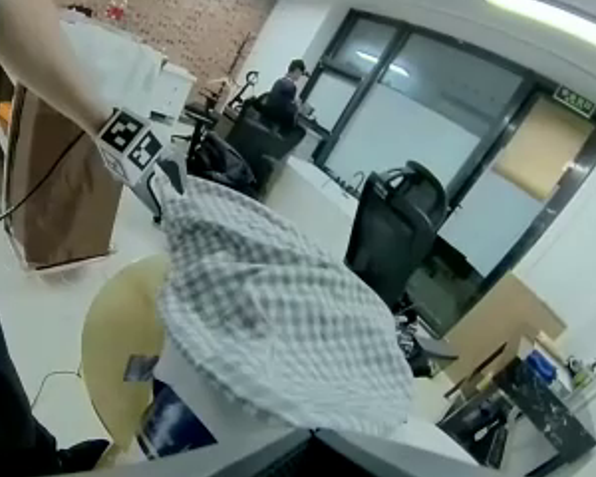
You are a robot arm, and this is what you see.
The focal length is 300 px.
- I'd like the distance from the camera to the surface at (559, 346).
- The surface at (559, 346) lies at roughly 1.55 m from the camera.
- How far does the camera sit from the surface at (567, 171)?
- From the viewpoint of this photo, the surface at (567, 171) is 2.02 m away.
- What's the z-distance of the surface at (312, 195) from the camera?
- Along the camera's viewing axis, the surface at (312, 195) is 2.91 m out.
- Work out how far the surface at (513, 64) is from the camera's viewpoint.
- The camera is separated from the surface at (513, 64) by 2.34 m.
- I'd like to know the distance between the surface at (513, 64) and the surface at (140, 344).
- A straight line from the surface at (513, 64) to the surface at (140, 344) would be 3.53 m long.
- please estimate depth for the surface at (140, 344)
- The surface at (140, 344) is at a depth of 0.42 m.
